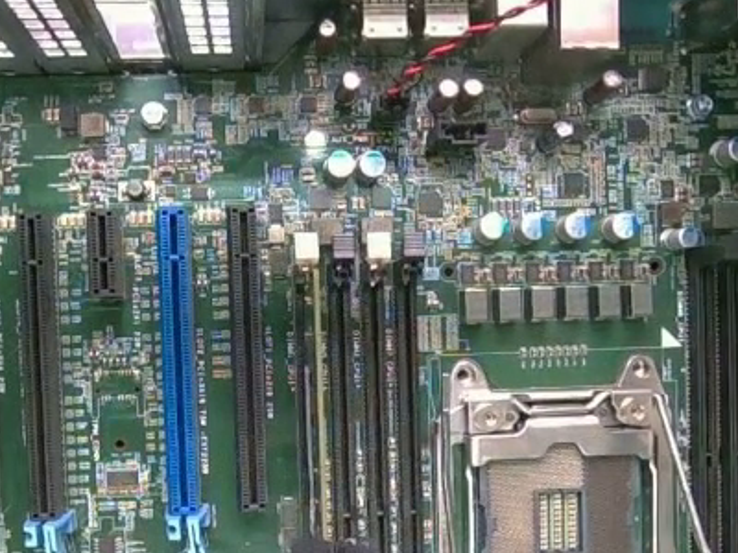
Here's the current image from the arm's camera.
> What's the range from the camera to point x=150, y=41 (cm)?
20.1 cm
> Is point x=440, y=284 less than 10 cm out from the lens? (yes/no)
no
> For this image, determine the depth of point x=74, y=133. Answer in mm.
216 mm
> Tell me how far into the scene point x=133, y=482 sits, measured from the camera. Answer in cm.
21.2 cm
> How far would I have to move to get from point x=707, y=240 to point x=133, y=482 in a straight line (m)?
0.197 m
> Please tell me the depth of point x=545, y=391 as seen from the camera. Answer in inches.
9.1 in
